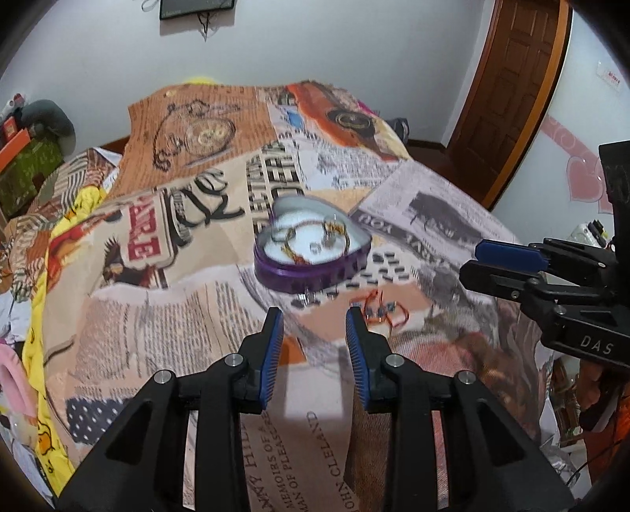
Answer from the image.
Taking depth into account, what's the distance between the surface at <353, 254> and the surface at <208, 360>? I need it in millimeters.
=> 140
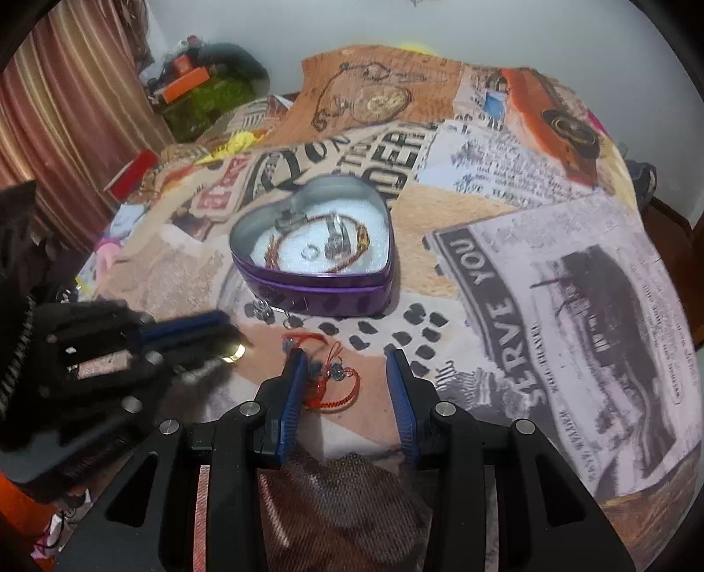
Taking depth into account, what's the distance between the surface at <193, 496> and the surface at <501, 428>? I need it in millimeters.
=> 97
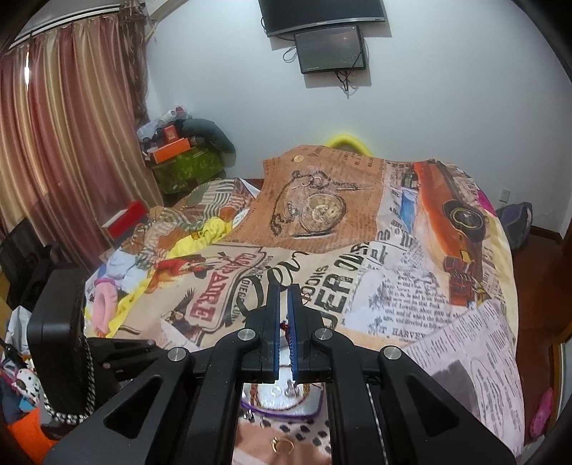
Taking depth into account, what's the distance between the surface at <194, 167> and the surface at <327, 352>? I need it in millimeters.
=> 1679
